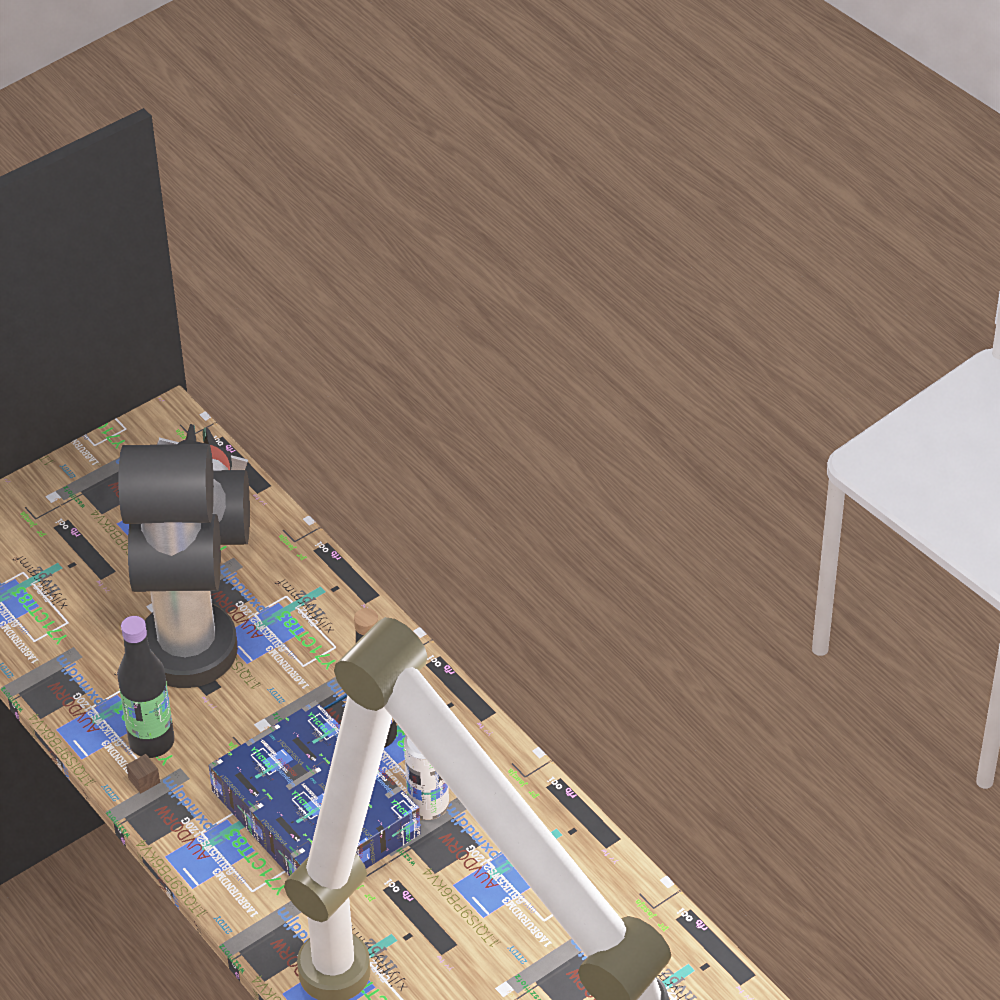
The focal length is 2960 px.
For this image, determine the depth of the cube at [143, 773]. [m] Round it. That's 3.8 m.
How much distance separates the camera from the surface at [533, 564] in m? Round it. Around 5.2 m.
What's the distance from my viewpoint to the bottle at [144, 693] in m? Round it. 3.8 m or so.
